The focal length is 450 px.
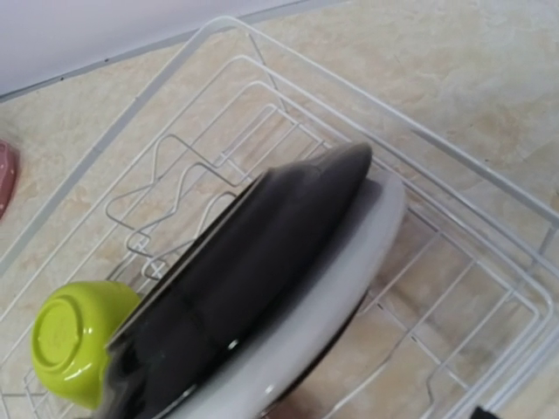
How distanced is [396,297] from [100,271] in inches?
11.59

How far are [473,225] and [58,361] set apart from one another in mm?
325

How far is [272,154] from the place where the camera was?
0.397 m

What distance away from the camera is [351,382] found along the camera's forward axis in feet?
0.953

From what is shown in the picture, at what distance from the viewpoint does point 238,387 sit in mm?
137

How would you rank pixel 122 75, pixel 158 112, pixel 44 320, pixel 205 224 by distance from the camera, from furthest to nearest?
pixel 122 75
pixel 158 112
pixel 205 224
pixel 44 320

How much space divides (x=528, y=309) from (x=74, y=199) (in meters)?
0.473

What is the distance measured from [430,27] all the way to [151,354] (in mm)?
362

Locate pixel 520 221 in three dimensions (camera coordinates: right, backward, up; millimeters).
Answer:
(168, -282, -8)

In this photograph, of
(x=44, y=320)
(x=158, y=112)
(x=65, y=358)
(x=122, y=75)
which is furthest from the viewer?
(x=122, y=75)

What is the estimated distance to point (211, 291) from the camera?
159 millimetres

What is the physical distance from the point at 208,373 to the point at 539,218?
248 mm

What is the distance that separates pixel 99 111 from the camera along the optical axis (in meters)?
0.551

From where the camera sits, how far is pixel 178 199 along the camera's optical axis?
420 millimetres

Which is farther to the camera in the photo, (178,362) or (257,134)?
(257,134)

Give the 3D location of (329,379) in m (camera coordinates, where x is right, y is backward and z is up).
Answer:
(0.038, -0.298, -0.118)

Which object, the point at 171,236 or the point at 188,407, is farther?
the point at 171,236

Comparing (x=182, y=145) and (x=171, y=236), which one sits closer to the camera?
(x=171, y=236)

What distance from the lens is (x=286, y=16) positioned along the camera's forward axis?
0.466m

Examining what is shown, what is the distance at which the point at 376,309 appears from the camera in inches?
11.96

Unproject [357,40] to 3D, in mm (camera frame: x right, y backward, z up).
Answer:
(79, -407, 162)

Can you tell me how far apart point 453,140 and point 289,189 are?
0.652 ft

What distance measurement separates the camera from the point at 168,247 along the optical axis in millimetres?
408
